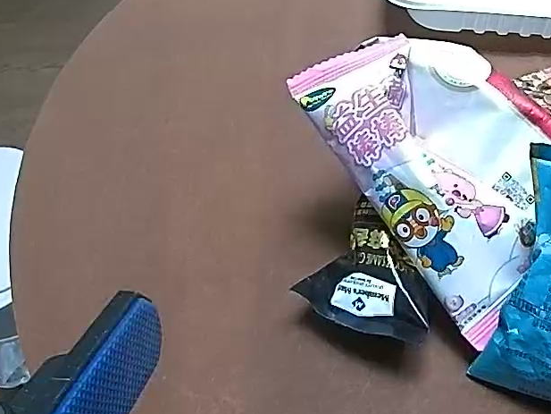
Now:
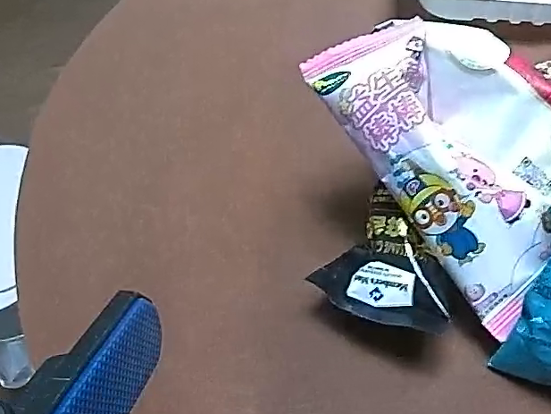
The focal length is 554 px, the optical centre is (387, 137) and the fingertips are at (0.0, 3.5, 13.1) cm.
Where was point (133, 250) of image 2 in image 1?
[127, 257]
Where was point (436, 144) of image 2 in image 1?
[417, 160]
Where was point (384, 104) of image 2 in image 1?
[367, 121]
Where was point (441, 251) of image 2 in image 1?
[422, 263]
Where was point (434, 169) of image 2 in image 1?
[415, 184]
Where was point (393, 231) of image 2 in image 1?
[375, 243]
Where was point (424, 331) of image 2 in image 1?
[404, 340]
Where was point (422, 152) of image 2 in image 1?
[403, 168]
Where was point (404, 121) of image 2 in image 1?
[386, 137]
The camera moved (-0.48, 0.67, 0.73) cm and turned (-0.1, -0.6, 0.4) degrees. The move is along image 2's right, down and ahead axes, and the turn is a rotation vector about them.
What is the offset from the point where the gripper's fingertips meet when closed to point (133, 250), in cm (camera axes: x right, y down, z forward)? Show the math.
Same point in image 1: (127, 257)
Lens distortion: too large to triangulate
Depth by eye ~ 26.5 cm
Right of the camera ~ -13.3 cm
Down from the camera ~ 5.9 cm
From the fingertips = (right, down, depth) - fingertips = (-13.3, 5.9, 26.5) - (0.0, 3.5, 13.1) = (-13.3, 2.4, 13.4) cm
If I closed now, would that point be between the fingertips? no
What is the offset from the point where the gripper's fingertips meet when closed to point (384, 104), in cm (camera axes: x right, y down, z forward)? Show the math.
Same point in image 1: (367, 121)
Lens distortion: small
Without the rotation = (367, 121) rotated by (0.1, 0.6, -0.4) degrees = (373, 120)
Shift in y = 120 - 104 = 16 px
Pixels from centre = 120 - 137 = -17 px
Depth = (focal length * move down - pixels from centre * move ahead) / shift = (554 * 0.67 - (-17) * 0.73) / 16 = (371.18 - (-12.41)) / 16 = 383.59 / 16 = 24.0 cm
Right of the camera = (x - centre x) * depth / focal length = (384 - 387) * 24.0 / 554 = -0.1 cm
Down from the camera = (y - centre y) * depth / focal length = (104 - 137) * 24.0 / 554 = -1.4 cm
From the fingertips = (right, down, depth) - fingertips = (-0.1, -1.4, 24.0) - (0.0, 3.5, 13.1) = (-0.1, -4.9, 10.9) cm
If I closed now, would that point be between the fingertips? no
